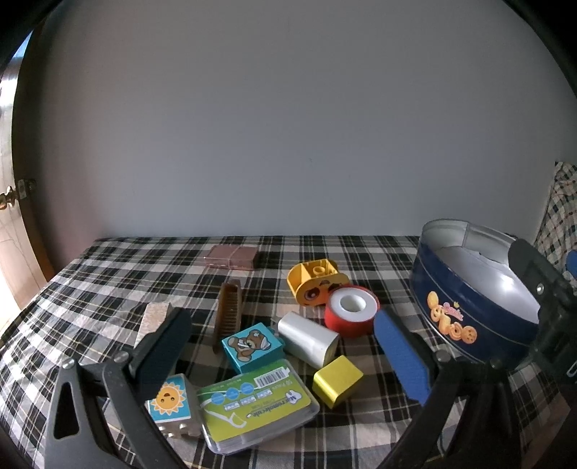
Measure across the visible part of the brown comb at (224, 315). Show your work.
Real size ≈ 2.6 cm
Edges: (215, 314), (241, 317)
Size in pixels = √((241 − 215)² + (317 − 314)²) = 26 px
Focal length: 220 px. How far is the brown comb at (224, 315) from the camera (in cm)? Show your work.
Distance = focal length × real size ÷ size in pixels = 220 × 2.6 ÷ 26 = 22.0 cm
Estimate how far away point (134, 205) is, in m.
0.388
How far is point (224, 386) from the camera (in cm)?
12.9
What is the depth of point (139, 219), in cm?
40.1
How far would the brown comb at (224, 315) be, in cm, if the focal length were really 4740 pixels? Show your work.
Distance = focal length × real size ÷ size in pixels = 4740 × 2.6 ÷ 26 = 474.0 cm
